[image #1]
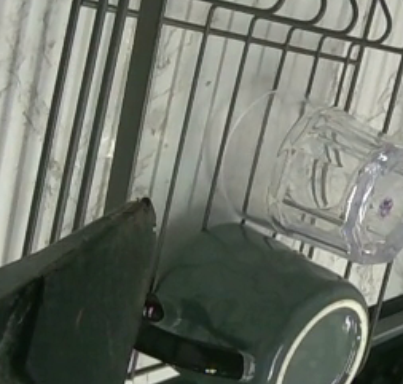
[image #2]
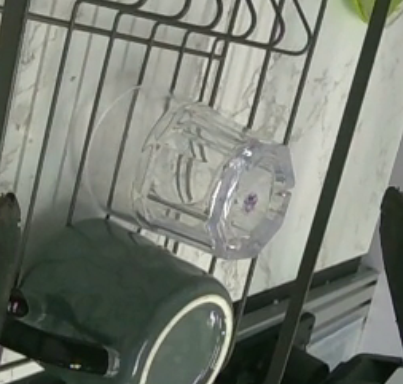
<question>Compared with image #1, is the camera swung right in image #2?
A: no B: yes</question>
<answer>B</answer>
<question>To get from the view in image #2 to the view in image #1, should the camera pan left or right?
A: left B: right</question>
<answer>A</answer>
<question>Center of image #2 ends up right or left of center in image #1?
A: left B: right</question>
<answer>B</answer>
